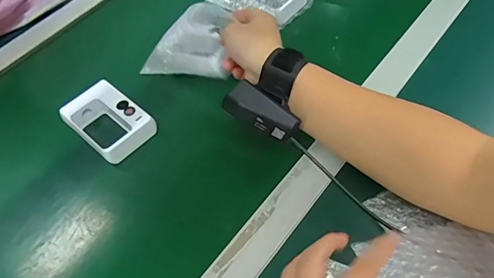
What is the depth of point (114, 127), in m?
0.45
